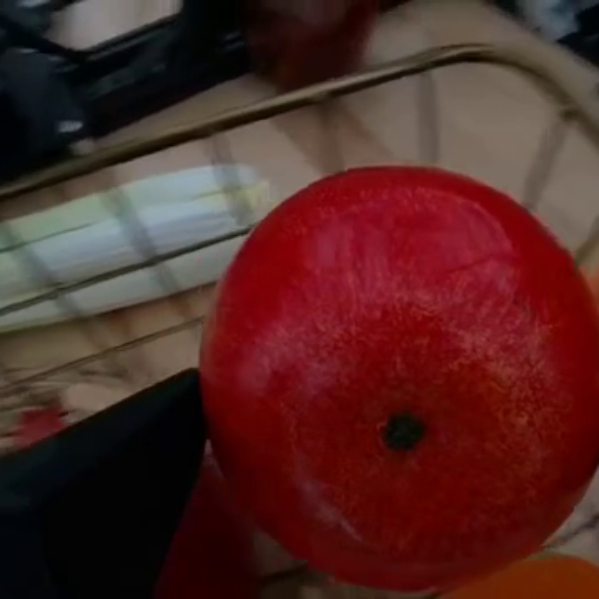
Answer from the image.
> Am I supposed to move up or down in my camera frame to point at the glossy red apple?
Up.
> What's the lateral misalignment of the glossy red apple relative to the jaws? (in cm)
Left by 0.5 centimetres.
